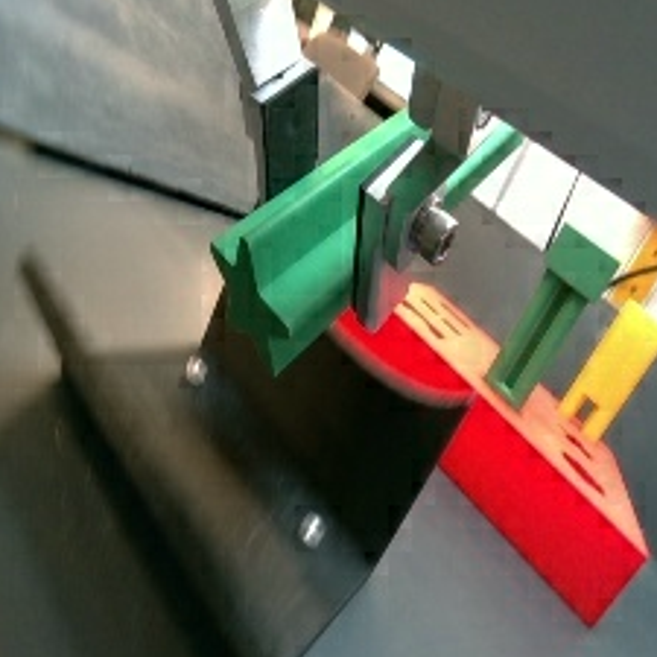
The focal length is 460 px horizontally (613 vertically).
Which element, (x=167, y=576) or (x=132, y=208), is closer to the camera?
(x=167, y=576)

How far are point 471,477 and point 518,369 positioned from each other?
3.05 inches

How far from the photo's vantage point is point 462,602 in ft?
0.739

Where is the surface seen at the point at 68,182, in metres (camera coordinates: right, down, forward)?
(-0.172, -0.072, 0.294)

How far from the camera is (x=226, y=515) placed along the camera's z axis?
16.1cm

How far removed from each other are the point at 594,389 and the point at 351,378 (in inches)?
13.47

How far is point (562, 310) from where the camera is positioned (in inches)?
12.67

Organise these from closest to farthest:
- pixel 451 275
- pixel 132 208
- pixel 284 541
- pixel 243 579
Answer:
pixel 243 579 < pixel 284 541 < pixel 132 208 < pixel 451 275

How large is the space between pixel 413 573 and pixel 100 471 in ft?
0.476

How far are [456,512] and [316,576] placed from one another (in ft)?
0.504

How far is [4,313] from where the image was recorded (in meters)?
0.176

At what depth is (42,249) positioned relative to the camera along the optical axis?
0.729 feet

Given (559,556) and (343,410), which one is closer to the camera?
(343,410)

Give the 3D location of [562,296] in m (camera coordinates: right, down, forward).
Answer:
(0.166, -0.017, 0.330)

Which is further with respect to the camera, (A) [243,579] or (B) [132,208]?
(B) [132,208]

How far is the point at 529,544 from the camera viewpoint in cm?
30.1

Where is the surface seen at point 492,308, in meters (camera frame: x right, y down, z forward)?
(0.205, -0.019, 0.580)

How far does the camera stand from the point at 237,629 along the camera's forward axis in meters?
0.133

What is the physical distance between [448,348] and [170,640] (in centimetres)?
26.6

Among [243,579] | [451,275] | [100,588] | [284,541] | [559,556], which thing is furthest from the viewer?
[451,275]

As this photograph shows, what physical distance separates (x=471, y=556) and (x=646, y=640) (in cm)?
17.0

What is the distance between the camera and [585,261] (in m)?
0.309

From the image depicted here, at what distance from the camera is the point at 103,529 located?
0.137 m
